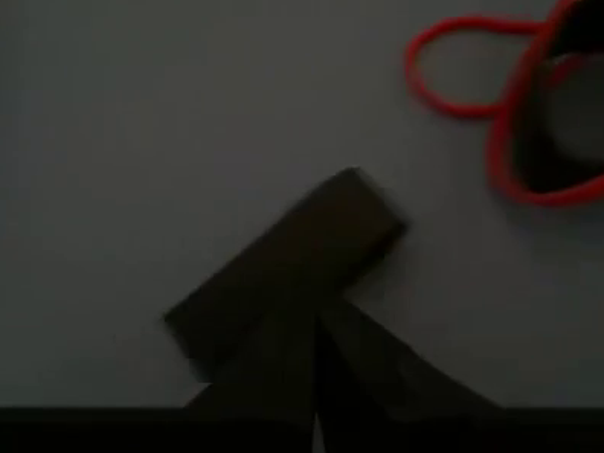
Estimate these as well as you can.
Which of the point at (48, 388) and the point at (168, 83) is at the greater distance from the camera? point at (168, 83)
Which of the point at (591, 223) and the point at (281, 25) is at the greater distance from the camera? point at (281, 25)
Which of the point at (246, 318) and the point at (195, 191) is at the greater distance from the camera? point at (195, 191)
I need the actual distance from the point at (246, 318) to the point at (195, 191), not the on-screen one. Report lengths in centimeters. Leave out the unit. 4.7
I want to know how far the point at (3, 46) is from the camera. Report lengths in centimeters. Leave out the unit. 18.0
Not the pixel distance, the real one: how far is the point at (591, 223) from the point at (281, 25)? Report lengths in centimeters. Leave out the unit. 10.6
